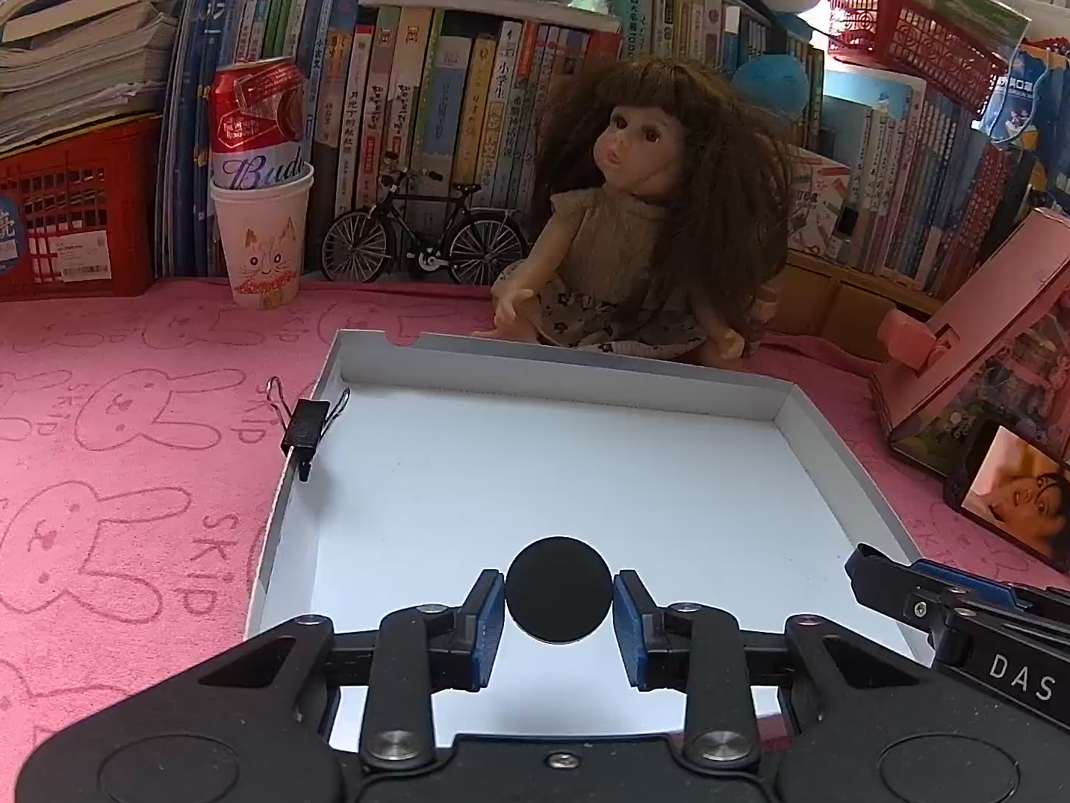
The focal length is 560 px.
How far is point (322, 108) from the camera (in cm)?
35.2
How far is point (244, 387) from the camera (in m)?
0.287
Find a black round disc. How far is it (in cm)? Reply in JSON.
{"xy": [559, 583], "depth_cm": 15.5}
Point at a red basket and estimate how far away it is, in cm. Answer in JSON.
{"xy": [879, 27], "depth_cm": 37.8}
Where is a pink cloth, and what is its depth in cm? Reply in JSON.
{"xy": [124, 435], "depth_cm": 23.2}
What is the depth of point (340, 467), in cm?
25.3
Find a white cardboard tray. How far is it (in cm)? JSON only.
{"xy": [713, 482], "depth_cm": 31.3}
